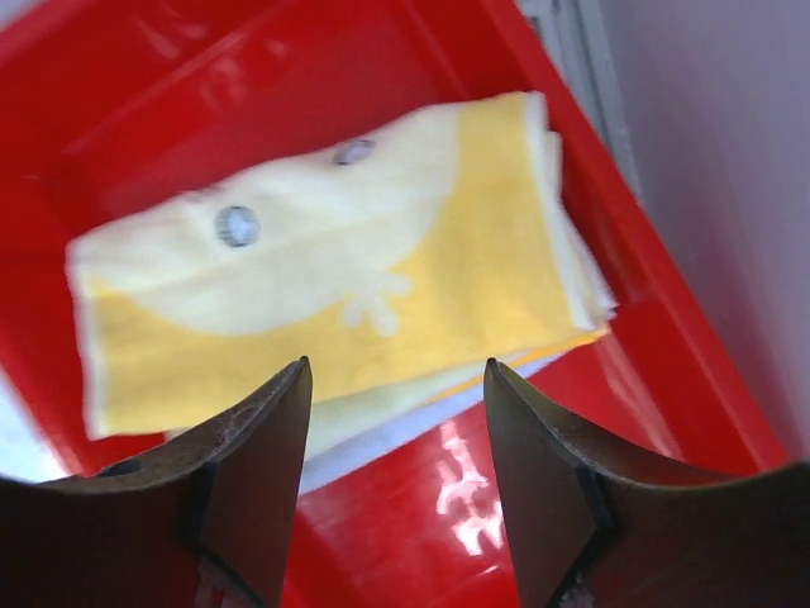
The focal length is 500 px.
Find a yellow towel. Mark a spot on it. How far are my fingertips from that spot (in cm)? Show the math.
Where the fingertips would meet: at (396, 374), depth ≈ 14.9 cm
Yellow towel: at (420, 260), depth ≈ 24.4 cm
Ahead = object depth - fingertip depth = 24.4 - 14.9 = 9.5 cm
Right of the fingertips ≈ 1.1 cm
Down from the fingertips ≈ -4.3 cm
Distance = √(ahead² + right² + down²) = √(9.5² + 1.1² + (-4.3)²) = 10.5 cm
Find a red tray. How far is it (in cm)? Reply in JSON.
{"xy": [136, 101], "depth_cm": 28.6}
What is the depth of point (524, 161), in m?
0.211
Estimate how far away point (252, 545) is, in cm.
9.1
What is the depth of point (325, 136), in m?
0.290
